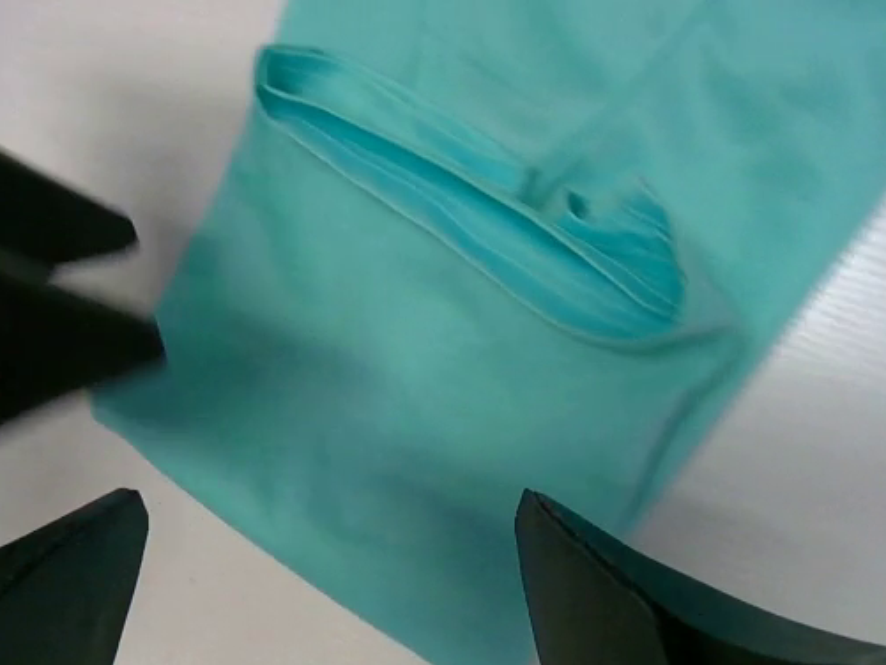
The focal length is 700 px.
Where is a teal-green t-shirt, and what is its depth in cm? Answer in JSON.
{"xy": [448, 400], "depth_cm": 27.7}
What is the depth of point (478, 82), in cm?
25.4
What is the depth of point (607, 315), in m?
0.248
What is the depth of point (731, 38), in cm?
22.0
